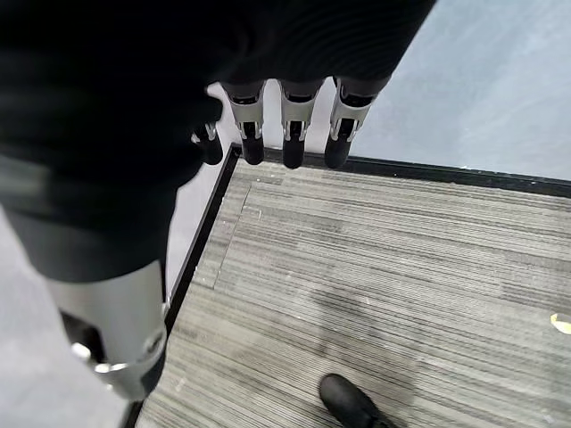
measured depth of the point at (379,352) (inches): 21
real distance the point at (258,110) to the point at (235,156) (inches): 27
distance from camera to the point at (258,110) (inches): 6
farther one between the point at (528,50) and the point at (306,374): point at (306,374)
